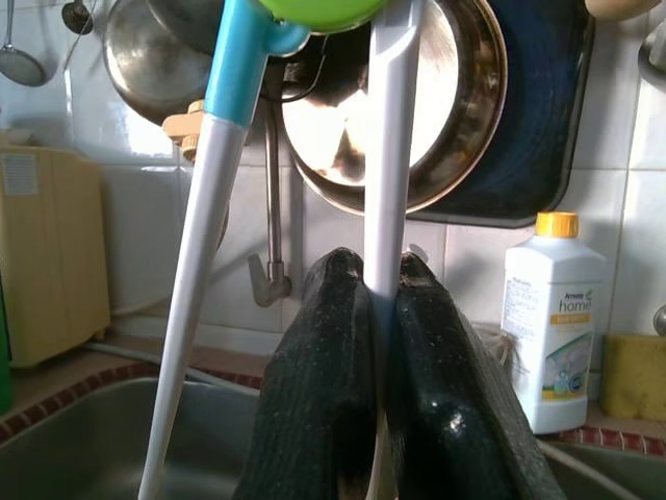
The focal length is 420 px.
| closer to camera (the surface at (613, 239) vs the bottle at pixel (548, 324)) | The bottle at pixel (548, 324) |
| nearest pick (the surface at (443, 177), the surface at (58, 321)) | The surface at (443, 177) |
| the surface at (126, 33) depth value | 45.9 centimeters |
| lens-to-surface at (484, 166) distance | 44.4 centimeters |
